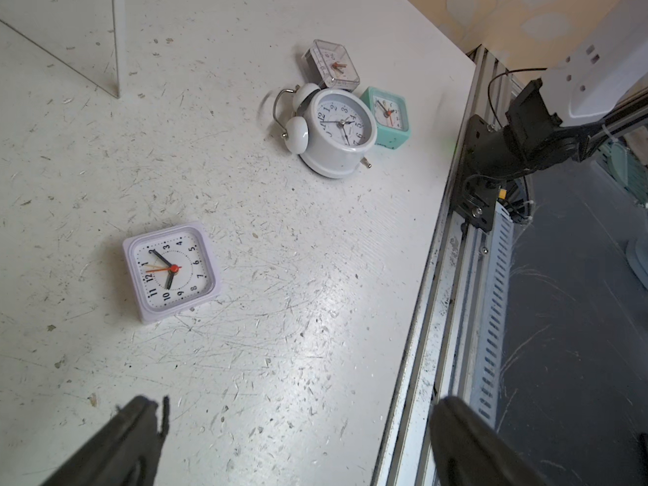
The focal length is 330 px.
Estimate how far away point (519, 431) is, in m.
0.359
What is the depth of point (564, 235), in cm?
53.9
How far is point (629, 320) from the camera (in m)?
0.534
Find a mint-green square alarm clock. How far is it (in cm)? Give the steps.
Pixel: (389, 106)
Endpoints: (379, 89), (399, 145)
Apparent span = √((399 − 379)² + (145 − 89)²) = 59 px
Physical span ≈ 7.3 cm
Distance = focal length × physical span ÷ apparent span = 330 × 7.3 ÷ 59 = 40.8 cm
